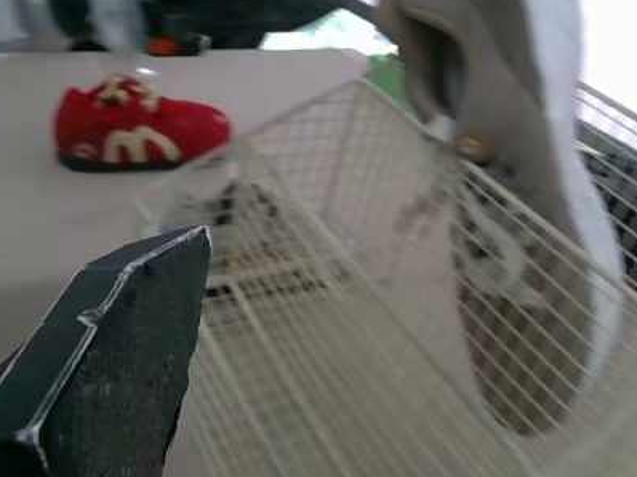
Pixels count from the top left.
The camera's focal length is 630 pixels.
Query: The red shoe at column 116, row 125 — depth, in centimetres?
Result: 51.9
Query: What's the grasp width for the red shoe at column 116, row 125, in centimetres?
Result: 7.7
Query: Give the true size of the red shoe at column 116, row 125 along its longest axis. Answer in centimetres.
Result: 14.1
